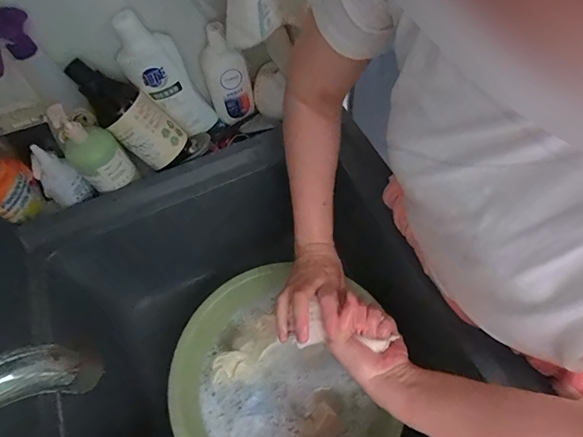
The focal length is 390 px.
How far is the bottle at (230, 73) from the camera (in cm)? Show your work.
Edges: (210, 22), (240, 120)
Real size: about 18.0 cm
Size in the image = sqrt((240 - 210)^2 + (120 - 22)^2) = 102 px
Depth = focal length * real size / size in the image = 390 * 18.0 / 102 = 68.8 cm
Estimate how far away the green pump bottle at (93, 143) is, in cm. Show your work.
Edges: (51, 105), (124, 186)
Real size: about 17.0 cm
Size in the image = sqrt((124 - 51)^2 + (186 - 105)^2) = 109 px
Depth = focal length * real size / size in the image = 390 * 17.0 / 109 = 60.8 cm
